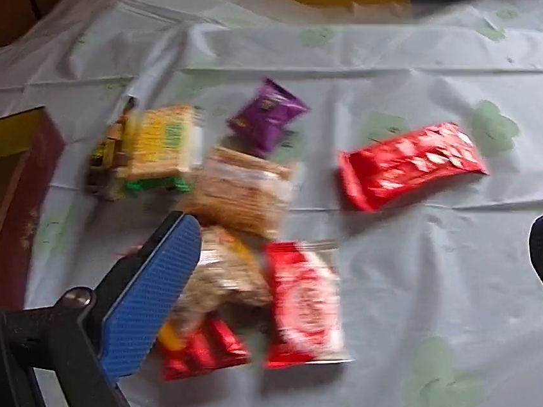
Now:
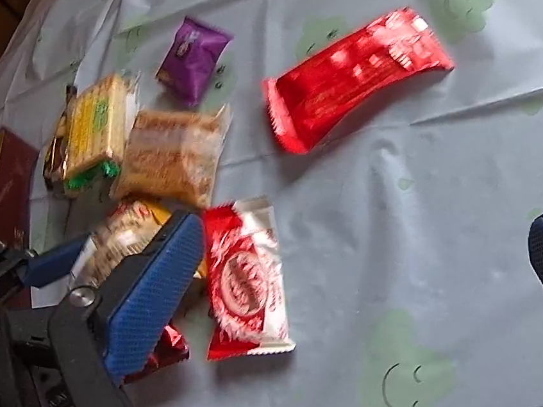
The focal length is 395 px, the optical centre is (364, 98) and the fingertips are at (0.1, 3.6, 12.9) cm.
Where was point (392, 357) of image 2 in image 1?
[431, 374]
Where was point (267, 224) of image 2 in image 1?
[328, 262]
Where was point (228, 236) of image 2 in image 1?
[294, 266]
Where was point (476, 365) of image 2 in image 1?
[499, 383]
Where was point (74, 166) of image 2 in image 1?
[138, 171]
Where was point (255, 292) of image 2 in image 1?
[320, 313]
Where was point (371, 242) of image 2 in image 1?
[419, 288]
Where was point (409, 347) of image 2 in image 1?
[446, 367]
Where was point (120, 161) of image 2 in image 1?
[190, 182]
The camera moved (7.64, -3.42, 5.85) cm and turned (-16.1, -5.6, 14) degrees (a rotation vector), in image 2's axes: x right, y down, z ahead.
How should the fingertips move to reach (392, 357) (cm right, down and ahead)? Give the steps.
Same point in image 1: (431, 374)
Lens distortion: too large to triangulate
Depth by eye ≈ 15.7 cm
Right of the camera ≈ 1.3 cm
Down from the camera ≈ 12.3 cm
From the fingertips = (right, down, depth) - fingertips = (1.3, 12.3, 15.7) - (0.1, 3.6, 12.9) = (1.2, 8.7, 2.8) cm
Would closing now pinch that exact spot? no
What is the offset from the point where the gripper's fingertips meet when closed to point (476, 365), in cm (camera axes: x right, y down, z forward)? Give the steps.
Same point in image 1: (499, 383)
Lens distortion: too large to triangulate
Depth by eye ≈ 14.4 cm
Right of the camera ≈ 5.1 cm
Down from the camera ≈ 12.2 cm
From the fingertips = (right, down, depth) - fingertips = (5.1, 12.2, 14.4) - (0.1, 3.6, 12.9) = (5.0, 8.6, 1.5) cm
Would closing now pinch that exact spot? no
